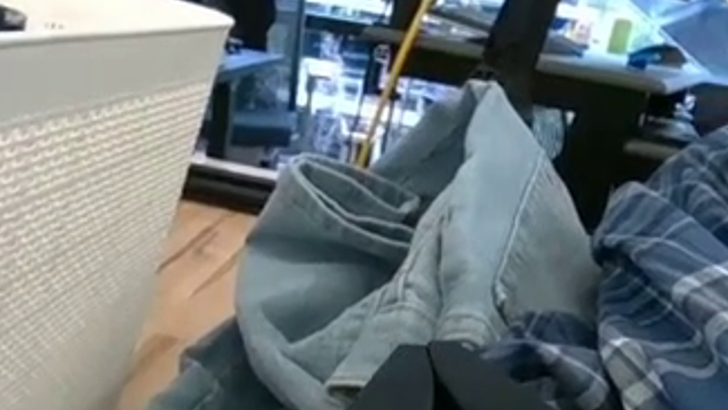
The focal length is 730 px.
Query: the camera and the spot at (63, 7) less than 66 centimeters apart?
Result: Yep.
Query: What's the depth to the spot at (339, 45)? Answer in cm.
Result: 322.7
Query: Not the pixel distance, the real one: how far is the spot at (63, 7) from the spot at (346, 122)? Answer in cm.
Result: 293.6
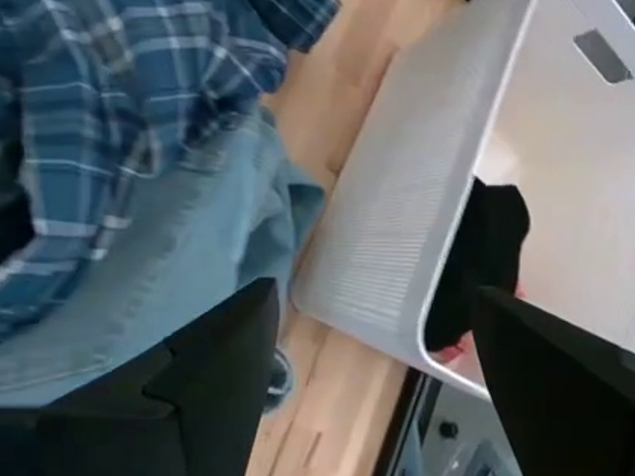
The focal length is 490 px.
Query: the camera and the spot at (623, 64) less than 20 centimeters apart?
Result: Nope.
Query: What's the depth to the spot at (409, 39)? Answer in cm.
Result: 59.3
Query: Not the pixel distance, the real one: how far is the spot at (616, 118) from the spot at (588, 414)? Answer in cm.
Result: 59.4
